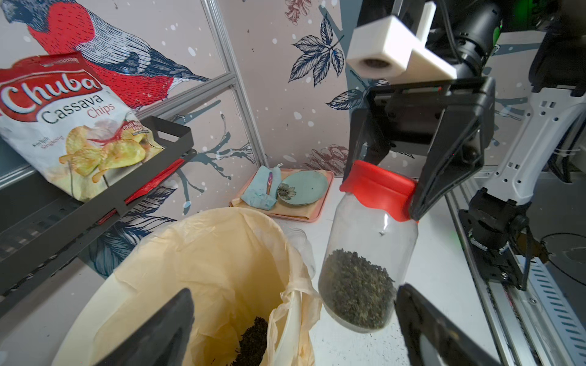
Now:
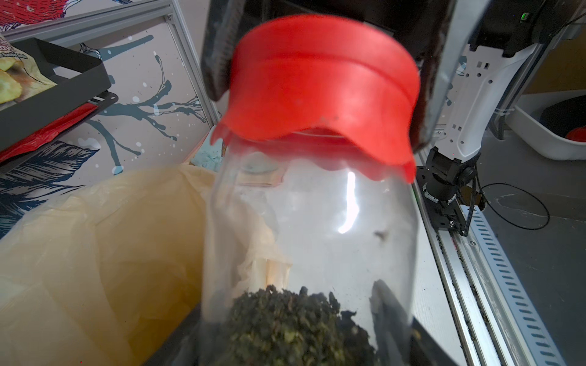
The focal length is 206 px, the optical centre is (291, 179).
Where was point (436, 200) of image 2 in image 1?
[485, 248]
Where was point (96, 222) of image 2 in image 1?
[180, 248]
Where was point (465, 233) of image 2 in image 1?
[523, 287]
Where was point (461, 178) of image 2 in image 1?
[512, 226]
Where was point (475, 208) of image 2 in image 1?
[535, 260]
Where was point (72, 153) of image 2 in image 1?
[160, 192]
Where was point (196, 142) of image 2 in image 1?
[245, 180]
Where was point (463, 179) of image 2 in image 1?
[515, 227]
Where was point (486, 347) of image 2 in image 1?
out of view
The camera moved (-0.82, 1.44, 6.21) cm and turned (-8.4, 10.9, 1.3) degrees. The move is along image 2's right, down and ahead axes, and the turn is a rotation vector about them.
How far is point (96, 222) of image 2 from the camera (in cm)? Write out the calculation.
Same point in image 1: (180, 248)
Lens distortion: small
Corrected for the turn = (180, 248) rotated by (8.4, -10.9, -1.3) degrees = (131, 226)
Disparity in x = 131 - 96 = 35 px
Pixels from centre = 131 - 291 = -160 px
Depth = (focal length * move right - pixels from centre * move ahead) / disparity = (206 * (-0.82) - (-160) * 6.21) / 35 = (-168.92 - (-993.6)) / 35 = 824.68 / 35 = 23.6 cm
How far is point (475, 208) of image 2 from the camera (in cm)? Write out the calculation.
Same point in image 1: (535, 260)
Lens distortion: small
Corrected for the turn = (535, 260) rotated by (8.4, -10.9, -1.3) degrees = (452, 212)
Disparity in x = 452 - 475 = -23 px
Pixels from centre = 452 - 291 = 161 px
Depth = (focal length * move right - pixels from centre * move ahead) / disparity = (206 * (-0.82) - 161 * 6.21) / (-23) = (-168.92 - 999.81) / (-23) = -1168.73 / (-23) = 50.8 cm
